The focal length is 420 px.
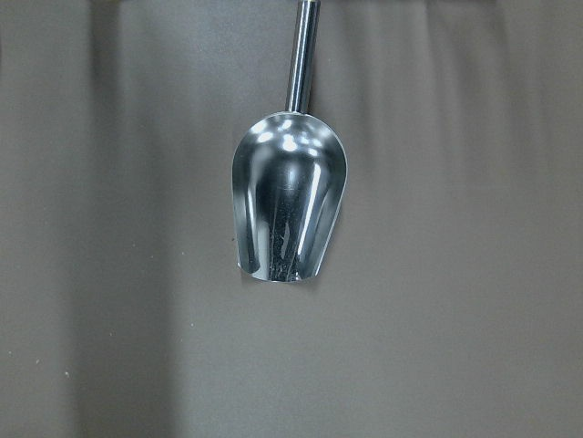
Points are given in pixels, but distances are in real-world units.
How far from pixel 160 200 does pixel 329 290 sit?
0.173 m

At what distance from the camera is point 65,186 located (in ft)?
1.213

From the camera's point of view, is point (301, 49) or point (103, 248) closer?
point (301, 49)

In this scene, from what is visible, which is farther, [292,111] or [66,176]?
[66,176]

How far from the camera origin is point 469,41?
16.22 inches

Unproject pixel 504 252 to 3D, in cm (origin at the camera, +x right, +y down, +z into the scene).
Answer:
(20.3, 3.3, 40.4)

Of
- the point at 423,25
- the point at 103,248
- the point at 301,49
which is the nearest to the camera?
the point at 301,49

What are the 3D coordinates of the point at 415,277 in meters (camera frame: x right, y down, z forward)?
(0.115, 0.056, 0.395)

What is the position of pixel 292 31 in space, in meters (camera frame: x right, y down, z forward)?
(0.000, -0.175, 0.396)

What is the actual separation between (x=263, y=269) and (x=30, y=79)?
26.6 cm

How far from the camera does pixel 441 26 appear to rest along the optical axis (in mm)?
410

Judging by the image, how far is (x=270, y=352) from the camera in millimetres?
379

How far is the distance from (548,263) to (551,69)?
192 mm

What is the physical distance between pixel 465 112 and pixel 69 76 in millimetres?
368

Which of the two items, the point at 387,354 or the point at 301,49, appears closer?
the point at 301,49

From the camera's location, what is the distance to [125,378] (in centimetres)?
36.6

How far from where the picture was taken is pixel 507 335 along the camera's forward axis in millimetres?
400

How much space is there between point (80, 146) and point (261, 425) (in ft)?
0.969

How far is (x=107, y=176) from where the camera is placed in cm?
37.4

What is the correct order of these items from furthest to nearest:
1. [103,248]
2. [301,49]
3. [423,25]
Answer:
[423,25], [103,248], [301,49]

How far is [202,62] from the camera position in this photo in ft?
1.269

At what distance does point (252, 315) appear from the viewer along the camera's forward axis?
1.245 feet

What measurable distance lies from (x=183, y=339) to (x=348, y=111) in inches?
10.12
